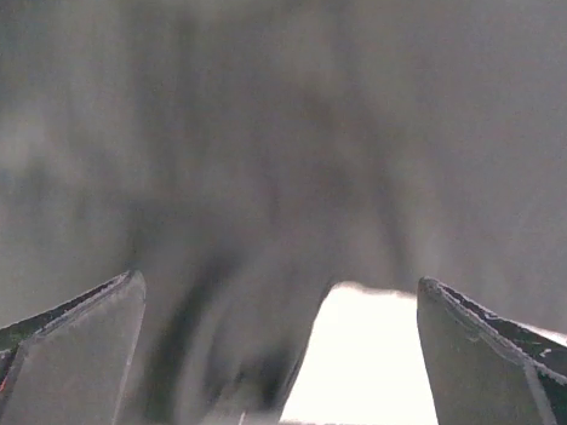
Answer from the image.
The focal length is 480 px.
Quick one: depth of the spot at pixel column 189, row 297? around 22.3 cm
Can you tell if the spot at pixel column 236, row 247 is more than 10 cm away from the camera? yes
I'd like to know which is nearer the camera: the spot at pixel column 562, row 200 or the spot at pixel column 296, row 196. the spot at pixel column 296, row 196
